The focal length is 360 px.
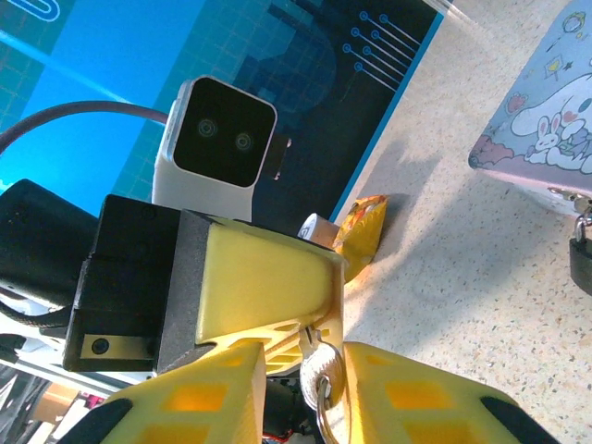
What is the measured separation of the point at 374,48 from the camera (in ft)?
2.446

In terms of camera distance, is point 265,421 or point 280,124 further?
point 280,124

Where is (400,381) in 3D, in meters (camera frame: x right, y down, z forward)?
(0.020, 0.030, 0.070)

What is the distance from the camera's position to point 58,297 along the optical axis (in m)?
0.193

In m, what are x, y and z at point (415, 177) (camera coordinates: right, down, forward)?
(0.159, -0.065, 0.487)

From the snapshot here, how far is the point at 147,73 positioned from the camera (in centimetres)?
67.2

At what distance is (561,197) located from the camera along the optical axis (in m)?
0.209

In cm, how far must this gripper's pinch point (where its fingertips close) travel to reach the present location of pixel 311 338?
0.6

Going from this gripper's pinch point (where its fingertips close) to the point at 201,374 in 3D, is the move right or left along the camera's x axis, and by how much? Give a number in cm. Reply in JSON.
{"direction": "left", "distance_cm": 2.1}

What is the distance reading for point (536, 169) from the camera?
0.198 m

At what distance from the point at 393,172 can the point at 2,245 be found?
0.493 meters

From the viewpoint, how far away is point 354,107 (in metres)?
0.757

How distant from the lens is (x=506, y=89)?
1.284 ft

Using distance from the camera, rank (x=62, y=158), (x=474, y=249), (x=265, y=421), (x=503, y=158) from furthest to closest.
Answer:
(x=62, y=158) > (x=265, y=421) > (x=474, y=249) > (x=503, y=158)

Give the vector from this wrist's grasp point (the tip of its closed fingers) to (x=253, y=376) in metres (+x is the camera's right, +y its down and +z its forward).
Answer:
(-0.010, -0.003, -0.018)

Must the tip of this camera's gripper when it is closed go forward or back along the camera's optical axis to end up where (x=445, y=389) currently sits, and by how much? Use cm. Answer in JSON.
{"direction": "back", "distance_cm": 2.8}

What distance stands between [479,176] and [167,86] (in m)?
0.576

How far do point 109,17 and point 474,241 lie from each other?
2.332 feet

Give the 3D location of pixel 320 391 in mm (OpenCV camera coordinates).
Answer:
(6, 40, 87)

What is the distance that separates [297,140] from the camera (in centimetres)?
74.4

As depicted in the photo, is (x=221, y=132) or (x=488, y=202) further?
(x=488, y=202)

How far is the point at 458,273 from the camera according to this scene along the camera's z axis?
1.070 ft

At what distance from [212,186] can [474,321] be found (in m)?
0.234

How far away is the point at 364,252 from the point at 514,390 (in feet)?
0.871

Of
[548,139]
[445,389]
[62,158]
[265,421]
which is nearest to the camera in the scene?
[445,389]

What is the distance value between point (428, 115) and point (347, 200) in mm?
220

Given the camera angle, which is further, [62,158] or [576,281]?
[62,158]
